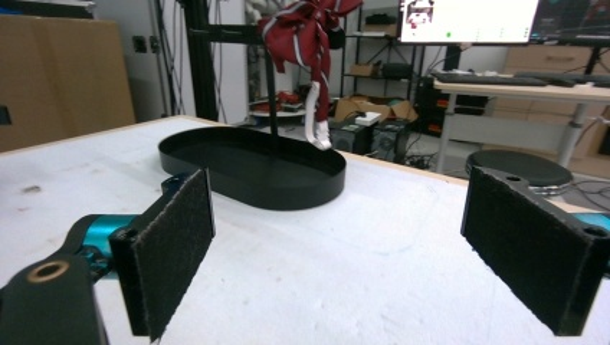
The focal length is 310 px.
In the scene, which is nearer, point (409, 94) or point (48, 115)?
point (48, 115)

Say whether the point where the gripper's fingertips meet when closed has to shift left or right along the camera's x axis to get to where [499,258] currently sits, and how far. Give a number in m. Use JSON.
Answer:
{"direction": "right", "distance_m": 0.046}

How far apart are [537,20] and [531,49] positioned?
723mm

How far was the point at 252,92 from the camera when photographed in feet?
10.45

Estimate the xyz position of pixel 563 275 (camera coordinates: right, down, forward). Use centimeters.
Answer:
(5.6, 2.2, 6.7)

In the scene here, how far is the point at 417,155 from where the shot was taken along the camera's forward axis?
2.44 m

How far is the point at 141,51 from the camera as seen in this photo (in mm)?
2038

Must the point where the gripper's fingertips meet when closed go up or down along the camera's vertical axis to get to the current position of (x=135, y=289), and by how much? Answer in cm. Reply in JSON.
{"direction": "down", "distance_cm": 1.8}

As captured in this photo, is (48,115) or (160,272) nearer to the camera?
(160,272)

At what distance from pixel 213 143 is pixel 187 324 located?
0.38 meters

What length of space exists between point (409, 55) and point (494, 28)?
62.99 inches

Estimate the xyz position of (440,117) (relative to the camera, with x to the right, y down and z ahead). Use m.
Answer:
(1.268, -0.511, 2.898)

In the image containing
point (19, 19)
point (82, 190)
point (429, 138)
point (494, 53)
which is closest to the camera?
point (82, 190)

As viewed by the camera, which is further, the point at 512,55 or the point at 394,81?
the point at 394,81

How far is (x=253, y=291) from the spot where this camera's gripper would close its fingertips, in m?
0.16

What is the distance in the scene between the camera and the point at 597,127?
6.865ft

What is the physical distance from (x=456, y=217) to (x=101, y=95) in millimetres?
1994

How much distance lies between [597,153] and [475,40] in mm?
1379

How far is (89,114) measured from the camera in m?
1.75

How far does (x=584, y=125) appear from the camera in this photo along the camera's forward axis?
2.04 metres

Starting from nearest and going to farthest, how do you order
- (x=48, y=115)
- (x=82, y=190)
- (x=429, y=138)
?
(x=82, y=190), (x=48, y=115), (x=429, y=138)

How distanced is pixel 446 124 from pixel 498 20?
55.3cm

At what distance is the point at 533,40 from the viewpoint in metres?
1.53

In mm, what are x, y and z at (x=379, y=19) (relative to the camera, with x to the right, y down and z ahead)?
(745, -1528, 3112)

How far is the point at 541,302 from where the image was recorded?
0.240 ft

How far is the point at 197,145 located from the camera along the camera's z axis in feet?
1.77

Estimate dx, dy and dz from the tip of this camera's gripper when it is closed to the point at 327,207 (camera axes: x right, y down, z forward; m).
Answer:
(0.018, 0.035, 0.253)
